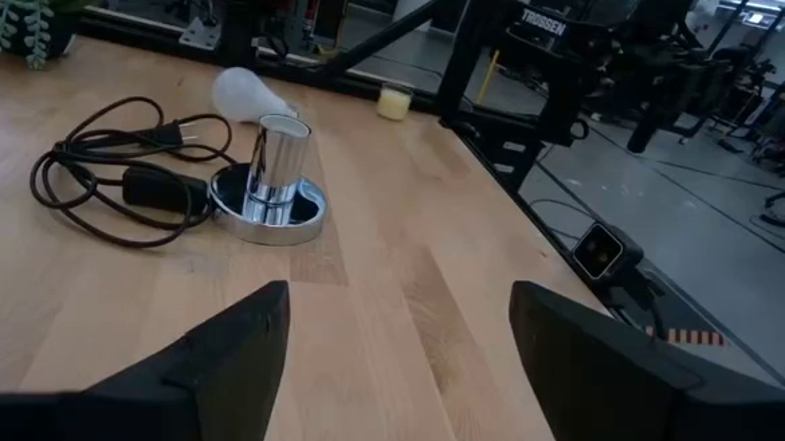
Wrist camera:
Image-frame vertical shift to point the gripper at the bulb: up
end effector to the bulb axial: 411 mm
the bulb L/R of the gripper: left
